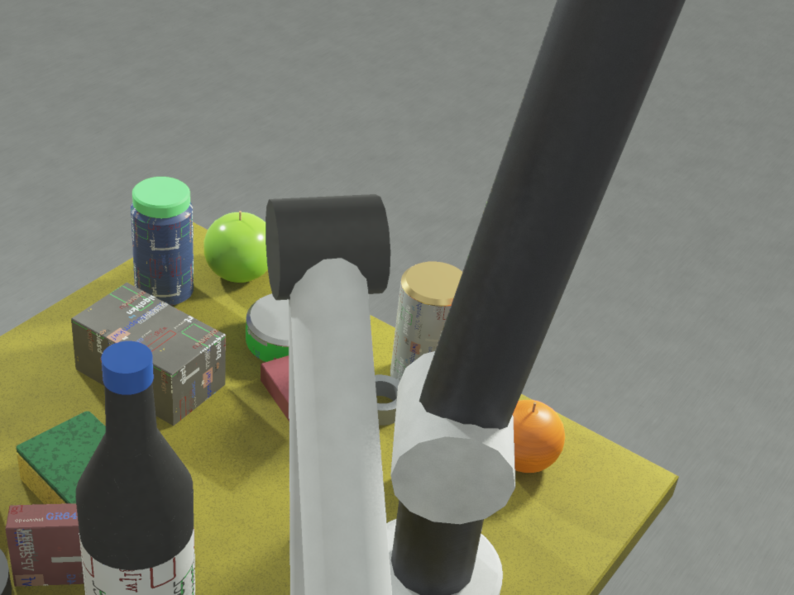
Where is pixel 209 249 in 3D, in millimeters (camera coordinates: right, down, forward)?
(-194, -50, 1252)

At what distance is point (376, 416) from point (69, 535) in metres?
0.405

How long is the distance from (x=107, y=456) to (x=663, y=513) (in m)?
1.464

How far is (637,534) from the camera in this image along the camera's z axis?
1.064 metres

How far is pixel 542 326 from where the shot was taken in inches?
30.76

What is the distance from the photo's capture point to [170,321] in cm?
112.6

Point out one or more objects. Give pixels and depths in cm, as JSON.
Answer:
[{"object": "box", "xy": [169, 340], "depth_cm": 110.3}]

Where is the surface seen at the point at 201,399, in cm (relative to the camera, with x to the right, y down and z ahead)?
(-18.3, 9.6, 112.9)

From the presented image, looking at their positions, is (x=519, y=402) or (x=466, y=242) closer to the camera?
(x=519, y=402)

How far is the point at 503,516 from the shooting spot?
1057 mm

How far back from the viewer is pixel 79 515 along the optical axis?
782 mm

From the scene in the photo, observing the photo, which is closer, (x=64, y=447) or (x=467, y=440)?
(x=467, y=440)

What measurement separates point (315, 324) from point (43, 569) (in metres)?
0.442

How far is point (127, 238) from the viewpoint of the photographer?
253.4cm

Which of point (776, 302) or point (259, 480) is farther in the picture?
point (776, 302)

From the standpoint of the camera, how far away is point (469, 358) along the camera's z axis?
2.600 ft

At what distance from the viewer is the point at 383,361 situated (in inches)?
47.48

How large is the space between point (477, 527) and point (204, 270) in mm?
514
